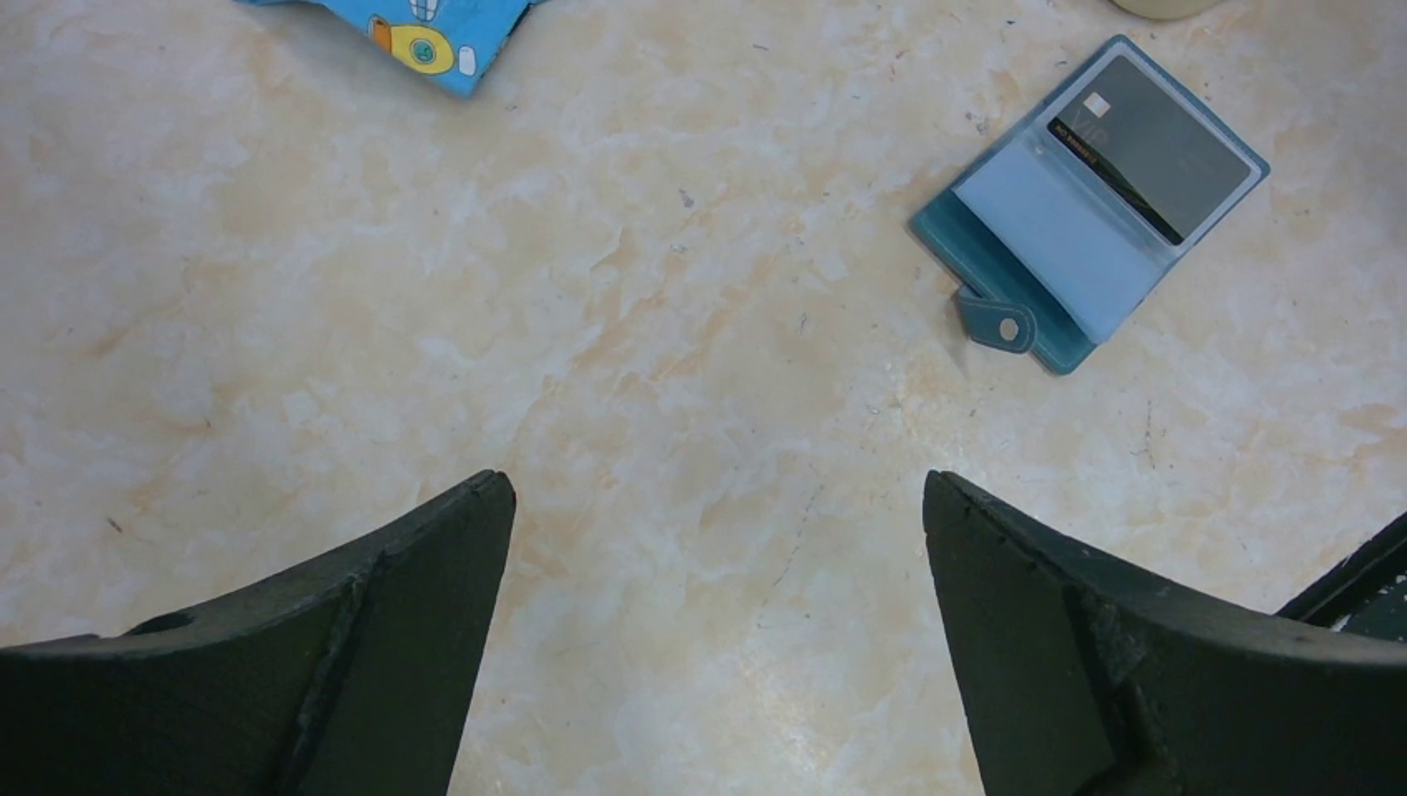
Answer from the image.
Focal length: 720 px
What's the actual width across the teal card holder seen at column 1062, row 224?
About 10.1 centimetres across.
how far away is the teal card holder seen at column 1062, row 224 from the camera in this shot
The depth is 33.5 centimetres.
